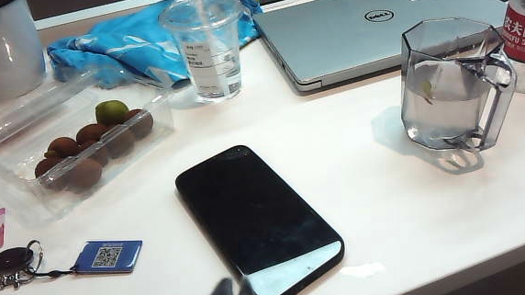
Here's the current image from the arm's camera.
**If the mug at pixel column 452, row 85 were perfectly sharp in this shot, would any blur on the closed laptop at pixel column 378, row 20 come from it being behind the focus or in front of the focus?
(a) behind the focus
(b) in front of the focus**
a

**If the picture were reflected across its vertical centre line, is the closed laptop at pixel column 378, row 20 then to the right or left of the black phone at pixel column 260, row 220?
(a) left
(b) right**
a

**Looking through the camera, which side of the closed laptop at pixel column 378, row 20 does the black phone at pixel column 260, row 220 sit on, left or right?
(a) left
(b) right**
a

